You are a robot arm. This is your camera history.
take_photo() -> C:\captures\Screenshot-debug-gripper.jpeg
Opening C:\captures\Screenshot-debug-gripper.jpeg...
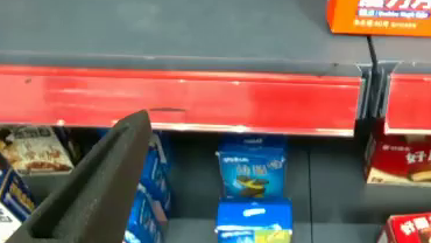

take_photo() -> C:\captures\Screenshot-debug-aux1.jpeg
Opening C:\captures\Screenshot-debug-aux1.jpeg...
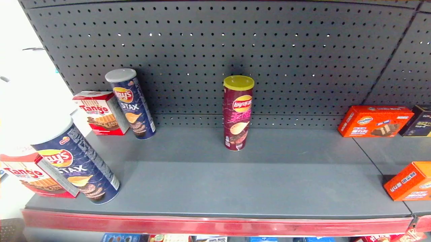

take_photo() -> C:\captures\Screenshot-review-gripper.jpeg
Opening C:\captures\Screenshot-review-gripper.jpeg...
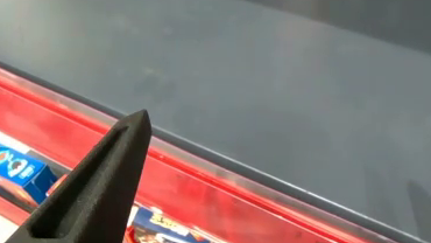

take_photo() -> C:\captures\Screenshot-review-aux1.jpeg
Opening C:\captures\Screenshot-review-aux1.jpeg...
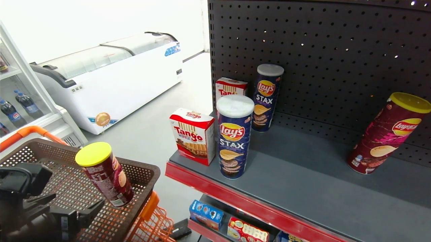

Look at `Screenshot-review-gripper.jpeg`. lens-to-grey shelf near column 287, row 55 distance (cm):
24
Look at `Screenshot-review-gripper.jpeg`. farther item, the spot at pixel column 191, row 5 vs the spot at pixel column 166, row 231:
spot at pixel column 166, row 231
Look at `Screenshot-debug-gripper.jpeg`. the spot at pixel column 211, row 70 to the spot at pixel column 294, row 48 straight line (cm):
6
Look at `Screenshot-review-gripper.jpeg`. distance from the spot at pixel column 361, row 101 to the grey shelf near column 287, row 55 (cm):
6
